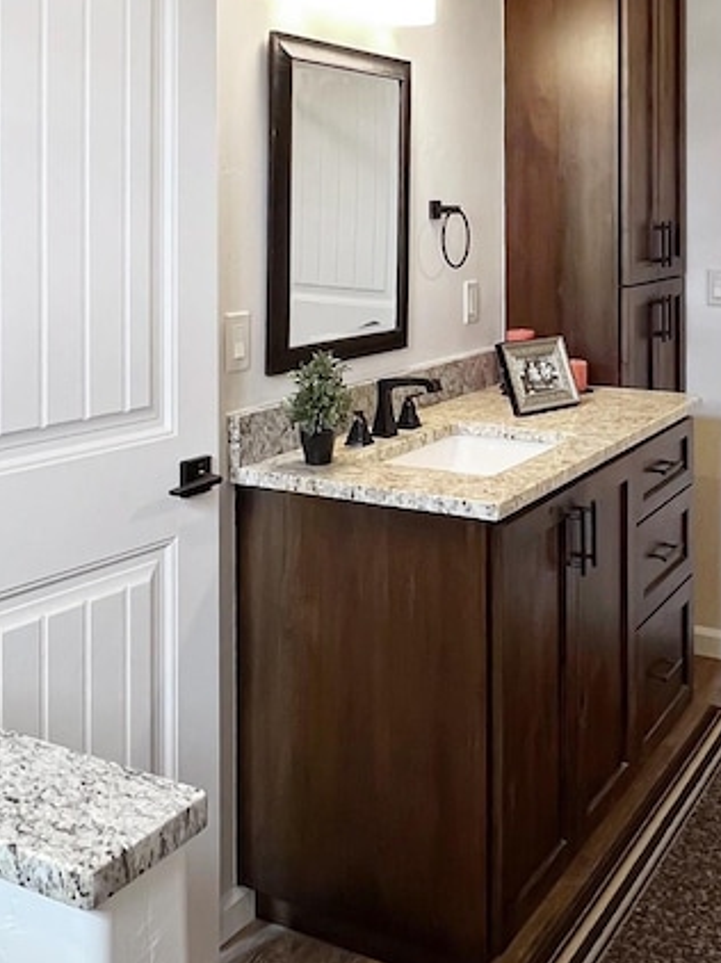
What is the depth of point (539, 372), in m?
3.283
